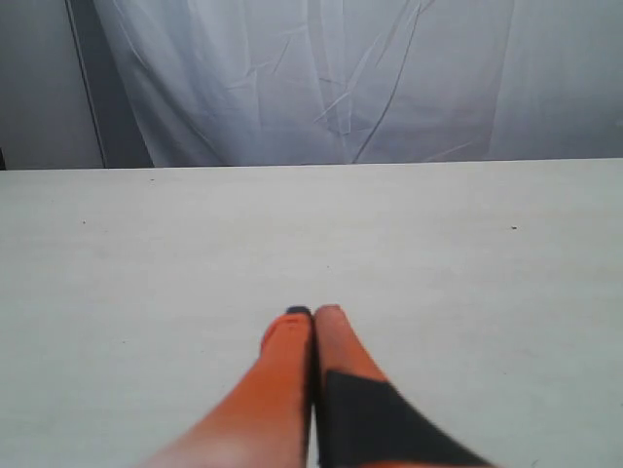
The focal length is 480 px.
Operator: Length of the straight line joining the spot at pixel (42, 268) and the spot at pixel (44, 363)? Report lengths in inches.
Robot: about 5.4 inches
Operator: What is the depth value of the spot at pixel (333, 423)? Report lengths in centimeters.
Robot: about 7.0 centimeters
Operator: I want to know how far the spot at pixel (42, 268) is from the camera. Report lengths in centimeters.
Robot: about 47.8 centimeters
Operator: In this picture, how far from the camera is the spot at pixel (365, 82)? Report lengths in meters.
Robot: about 0.776 meters
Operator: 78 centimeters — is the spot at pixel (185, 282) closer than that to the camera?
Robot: yes
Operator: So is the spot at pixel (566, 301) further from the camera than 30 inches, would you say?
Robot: no
